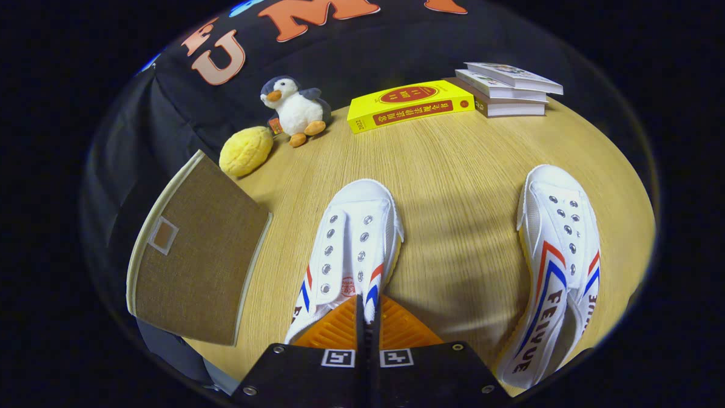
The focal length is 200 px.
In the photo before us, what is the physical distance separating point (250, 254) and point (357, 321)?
8.46 inches

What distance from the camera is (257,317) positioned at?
0.576 ft

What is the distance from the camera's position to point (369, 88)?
56.4cm

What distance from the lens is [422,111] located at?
1.086ft

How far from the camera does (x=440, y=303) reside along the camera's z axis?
0.131 metres

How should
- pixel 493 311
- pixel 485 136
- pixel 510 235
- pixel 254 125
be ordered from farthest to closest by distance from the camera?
pixel 254 125 → pixel 485 136 → pixel 510 235 → pixel 493 311

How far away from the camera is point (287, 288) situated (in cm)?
19.3

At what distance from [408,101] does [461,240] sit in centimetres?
31.3

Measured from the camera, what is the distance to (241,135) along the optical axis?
0.415 metres

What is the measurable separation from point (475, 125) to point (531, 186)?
0.205 m

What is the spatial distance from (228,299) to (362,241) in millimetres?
203

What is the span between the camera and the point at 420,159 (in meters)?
0.265

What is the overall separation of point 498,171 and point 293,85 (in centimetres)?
45.7

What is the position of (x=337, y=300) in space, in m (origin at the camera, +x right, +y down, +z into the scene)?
(-0.019, 0.081, 0.130)

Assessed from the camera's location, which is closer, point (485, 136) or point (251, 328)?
point (251, 328)

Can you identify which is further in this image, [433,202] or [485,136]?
[485,136]

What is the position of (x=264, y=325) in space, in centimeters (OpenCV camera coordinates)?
(-11.4, 15.5, 16.5)

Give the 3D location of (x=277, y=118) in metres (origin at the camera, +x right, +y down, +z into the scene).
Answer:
(-0.212, -0.247, 0.425)

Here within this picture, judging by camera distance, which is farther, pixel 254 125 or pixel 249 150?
pixel 254 125

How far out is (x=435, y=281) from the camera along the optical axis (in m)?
0.146

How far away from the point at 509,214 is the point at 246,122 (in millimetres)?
974

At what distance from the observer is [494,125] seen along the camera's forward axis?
0.874ft

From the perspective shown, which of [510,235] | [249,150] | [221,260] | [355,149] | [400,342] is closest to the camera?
[400,342]
